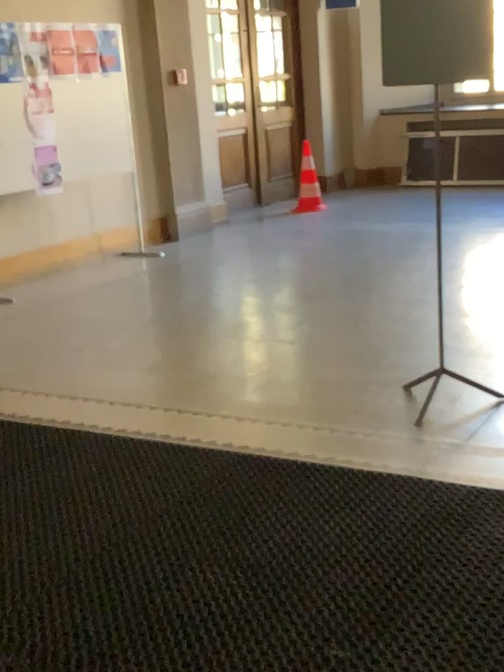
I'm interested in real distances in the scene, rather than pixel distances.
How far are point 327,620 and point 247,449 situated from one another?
1.41 m

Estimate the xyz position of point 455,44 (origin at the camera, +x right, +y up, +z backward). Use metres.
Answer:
(0.84, 1.20, -4.16)

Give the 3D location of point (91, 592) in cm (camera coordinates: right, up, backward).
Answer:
(-49, -78, -310)

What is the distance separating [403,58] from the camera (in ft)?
14.1

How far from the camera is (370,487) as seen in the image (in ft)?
12.2

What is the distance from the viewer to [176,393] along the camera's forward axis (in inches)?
194

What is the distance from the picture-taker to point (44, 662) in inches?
108

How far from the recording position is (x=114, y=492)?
385 centimetres

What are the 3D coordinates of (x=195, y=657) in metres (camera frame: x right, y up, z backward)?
(-0.15, -0.86, -2.71)

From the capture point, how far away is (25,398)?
5031 millimetres

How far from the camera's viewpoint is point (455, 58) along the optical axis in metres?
4.18

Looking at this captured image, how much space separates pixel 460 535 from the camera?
3289 millimetres

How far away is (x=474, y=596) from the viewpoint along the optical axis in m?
2.90
